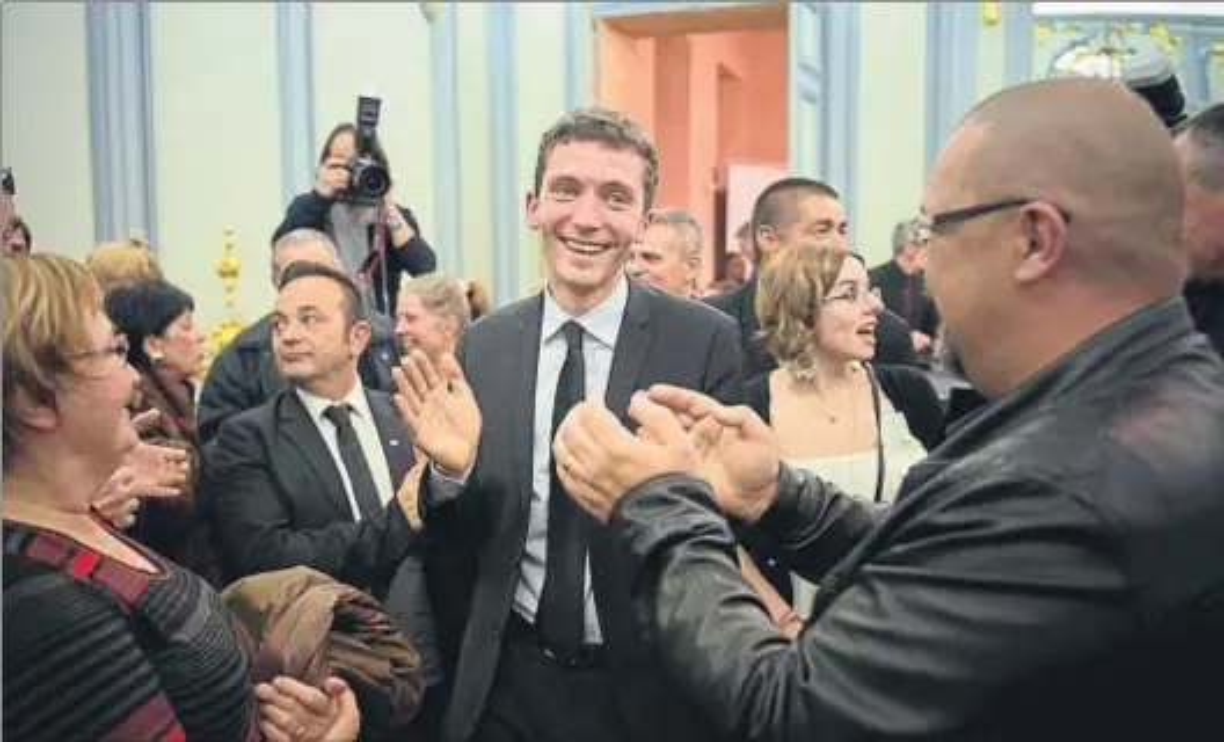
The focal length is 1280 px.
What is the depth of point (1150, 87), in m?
2.23
